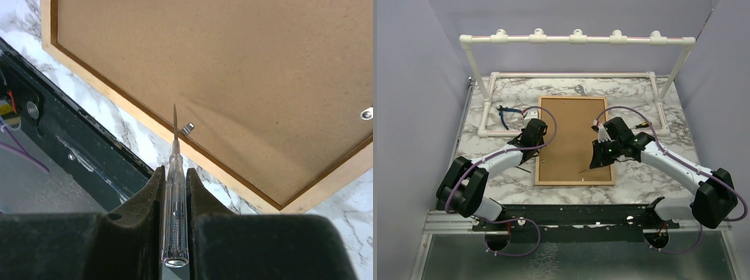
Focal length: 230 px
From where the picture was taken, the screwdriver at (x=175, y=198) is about 11.2 cm away.
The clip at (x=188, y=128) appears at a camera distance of 24.6 cm.
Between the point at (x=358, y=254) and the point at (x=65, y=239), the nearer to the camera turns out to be the point at (x=65, y=239).
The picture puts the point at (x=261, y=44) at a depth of 17.7 cm.
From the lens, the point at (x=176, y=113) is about 23.9 cm away.
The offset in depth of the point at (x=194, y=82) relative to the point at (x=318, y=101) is 4.5 cm.
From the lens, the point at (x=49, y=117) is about 37.5 cm away.
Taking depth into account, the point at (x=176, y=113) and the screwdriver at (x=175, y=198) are 14.0 cm apart.
